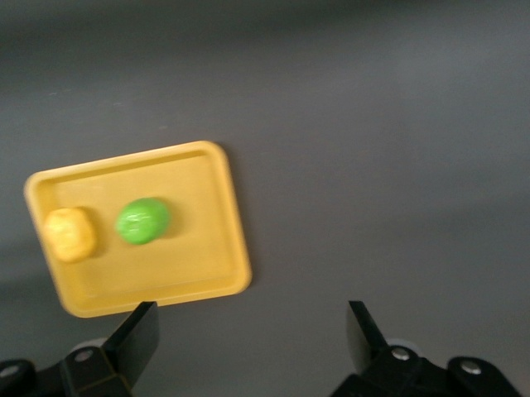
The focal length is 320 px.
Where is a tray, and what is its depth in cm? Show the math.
Location: (199, 190)
Endpoints: (43, 251), (238, 213)
Apparent size = sqrt((238 - 43)^2 + (251 - 213)^2) = 199 px
Real size ≈ 33.7 cm
Distance = focal length * real size / apparent size = 320 * 33.7 / 199 = 54.2 cm
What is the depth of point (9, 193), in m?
0.543
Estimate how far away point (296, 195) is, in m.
0.544
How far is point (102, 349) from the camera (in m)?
0.110
